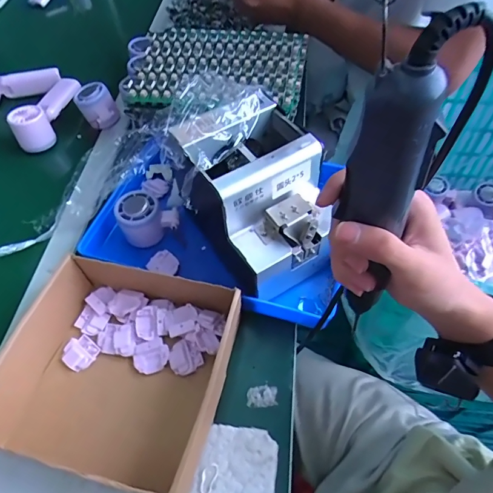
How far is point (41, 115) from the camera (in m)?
0.626
